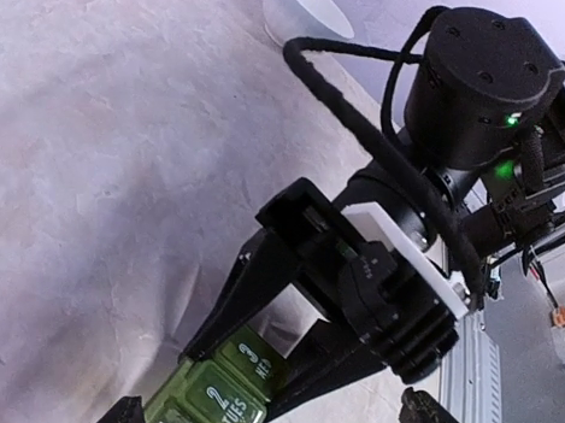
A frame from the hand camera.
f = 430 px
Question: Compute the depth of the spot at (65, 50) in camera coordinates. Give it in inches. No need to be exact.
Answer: 10

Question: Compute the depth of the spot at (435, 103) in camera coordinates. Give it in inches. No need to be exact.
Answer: 7

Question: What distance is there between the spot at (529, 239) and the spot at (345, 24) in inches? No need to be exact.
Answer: 14

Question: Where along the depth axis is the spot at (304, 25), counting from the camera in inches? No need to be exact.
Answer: 17

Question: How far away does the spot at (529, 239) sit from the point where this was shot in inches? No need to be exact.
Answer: 18

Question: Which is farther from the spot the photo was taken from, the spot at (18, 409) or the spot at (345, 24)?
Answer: spot at (345, 24)

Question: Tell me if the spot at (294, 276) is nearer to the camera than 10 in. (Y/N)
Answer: Y.

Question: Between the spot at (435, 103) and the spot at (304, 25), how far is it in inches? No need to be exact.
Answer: 11

